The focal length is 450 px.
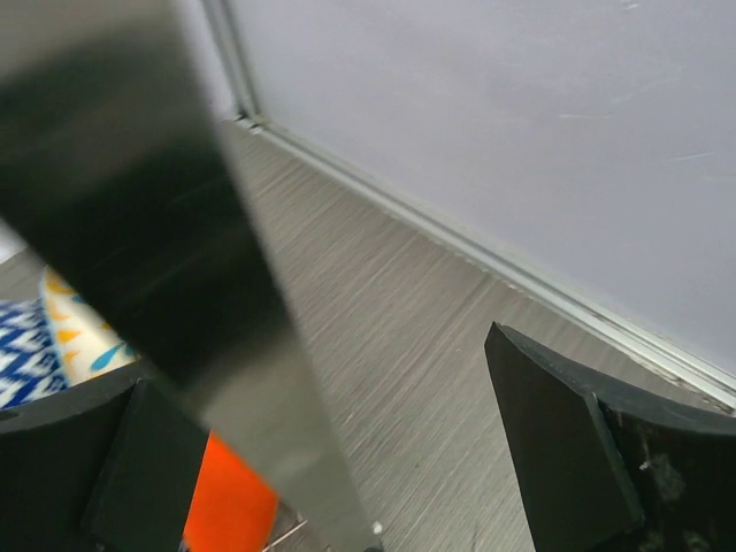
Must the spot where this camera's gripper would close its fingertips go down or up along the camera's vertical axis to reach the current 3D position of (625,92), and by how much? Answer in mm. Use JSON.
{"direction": "up", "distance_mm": 144}

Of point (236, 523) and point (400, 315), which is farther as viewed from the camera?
point (400, 315)

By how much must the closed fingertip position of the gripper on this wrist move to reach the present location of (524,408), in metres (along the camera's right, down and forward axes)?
(0.044, 0.015, -0.033)

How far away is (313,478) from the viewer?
0.393 ft

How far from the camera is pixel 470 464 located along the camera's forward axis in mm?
323

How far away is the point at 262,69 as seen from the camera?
0.572 meters

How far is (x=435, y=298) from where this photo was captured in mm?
405

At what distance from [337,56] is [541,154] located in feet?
0.771

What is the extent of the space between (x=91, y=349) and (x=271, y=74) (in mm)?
431

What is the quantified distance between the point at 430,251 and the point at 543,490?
34.1 cm

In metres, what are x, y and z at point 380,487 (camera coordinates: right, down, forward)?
(0.013, 0.146, 0.319)

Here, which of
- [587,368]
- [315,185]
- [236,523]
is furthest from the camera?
[315,185]

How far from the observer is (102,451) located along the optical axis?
0.081m

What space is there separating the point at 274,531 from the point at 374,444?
0.090m

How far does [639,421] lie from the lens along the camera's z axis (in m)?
0.070

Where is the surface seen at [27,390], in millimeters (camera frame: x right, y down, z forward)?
(-186, 61, 249)

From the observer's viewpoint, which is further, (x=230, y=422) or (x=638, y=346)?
(x=638, y=346)

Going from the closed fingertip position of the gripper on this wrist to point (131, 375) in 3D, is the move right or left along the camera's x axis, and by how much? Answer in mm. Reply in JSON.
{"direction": "left", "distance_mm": 48}

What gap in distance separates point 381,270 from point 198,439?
31.3 cm

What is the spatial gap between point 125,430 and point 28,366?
216 mm

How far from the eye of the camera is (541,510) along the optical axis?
10.7 cm

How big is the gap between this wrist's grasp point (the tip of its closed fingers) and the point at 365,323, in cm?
24.7

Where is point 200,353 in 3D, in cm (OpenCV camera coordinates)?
(-2.1, 0.9, 5.7)

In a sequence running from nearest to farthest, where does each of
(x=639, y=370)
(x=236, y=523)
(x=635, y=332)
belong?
(x=236, y=523), (x=639, y=370), (x=635, y=332)

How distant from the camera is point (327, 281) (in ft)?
1.399

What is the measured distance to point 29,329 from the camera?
260 mm

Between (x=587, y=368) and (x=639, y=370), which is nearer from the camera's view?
(x=587, y=368)
